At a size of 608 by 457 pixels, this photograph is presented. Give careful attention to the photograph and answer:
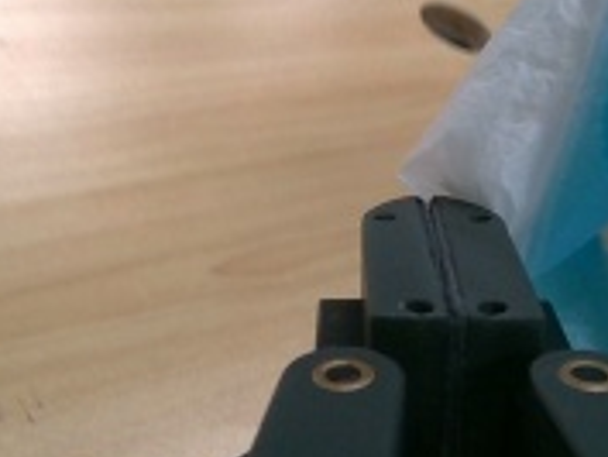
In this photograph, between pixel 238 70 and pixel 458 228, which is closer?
pixel 458 228

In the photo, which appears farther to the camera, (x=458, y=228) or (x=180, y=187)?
(x=180, y=187)

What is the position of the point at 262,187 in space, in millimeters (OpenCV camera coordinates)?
(-15, -16, 302)

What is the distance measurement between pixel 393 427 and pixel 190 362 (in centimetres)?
17.7

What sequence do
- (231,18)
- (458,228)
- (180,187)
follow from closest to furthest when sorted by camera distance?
(458,228), (180,187), (231,18)

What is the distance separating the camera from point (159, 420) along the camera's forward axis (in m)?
0.221

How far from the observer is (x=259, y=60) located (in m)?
0.362

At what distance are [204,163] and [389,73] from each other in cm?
13.4

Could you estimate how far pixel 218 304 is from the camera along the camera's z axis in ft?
0.839

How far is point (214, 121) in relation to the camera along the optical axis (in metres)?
0.321

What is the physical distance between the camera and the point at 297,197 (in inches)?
11.96

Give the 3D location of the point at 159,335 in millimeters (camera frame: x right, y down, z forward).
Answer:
(-45, 34, 242)

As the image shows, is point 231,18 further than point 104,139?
Yes

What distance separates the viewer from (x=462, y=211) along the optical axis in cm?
11.8

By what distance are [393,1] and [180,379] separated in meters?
0.292

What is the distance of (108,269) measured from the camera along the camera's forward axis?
0.254 m

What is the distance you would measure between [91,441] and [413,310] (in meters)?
0.150

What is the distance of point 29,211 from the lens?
0.855 feet

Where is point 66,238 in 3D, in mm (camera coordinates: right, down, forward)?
(-78, 4, 257)

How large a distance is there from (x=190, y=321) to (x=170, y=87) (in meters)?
0.121

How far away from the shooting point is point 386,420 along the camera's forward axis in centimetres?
6.9

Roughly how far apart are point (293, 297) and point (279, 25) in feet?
0.575

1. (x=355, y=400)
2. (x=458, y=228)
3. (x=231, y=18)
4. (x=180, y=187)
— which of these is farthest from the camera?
(x=231, y=18)
